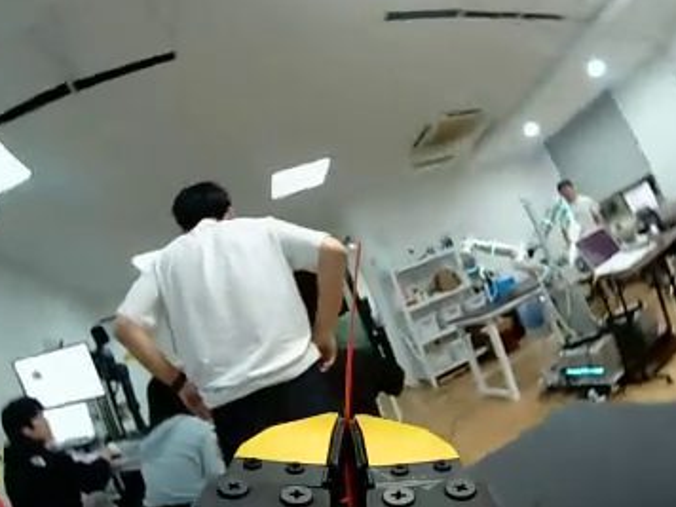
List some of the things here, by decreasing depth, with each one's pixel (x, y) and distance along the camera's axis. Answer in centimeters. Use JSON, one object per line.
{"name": "computer monitor", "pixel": [642, 196], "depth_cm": 412.6}
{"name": "ceiling light", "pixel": [297, 179], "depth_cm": 399.2}
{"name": "white desk", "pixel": [485, 318], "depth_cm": 287.4}
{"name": "computer monitor", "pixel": [595, 247], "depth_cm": 210.3}
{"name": "computer monitor", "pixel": [61, 376], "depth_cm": 194.8}
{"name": "computer monitor", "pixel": [71, 424], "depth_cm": 191.0}

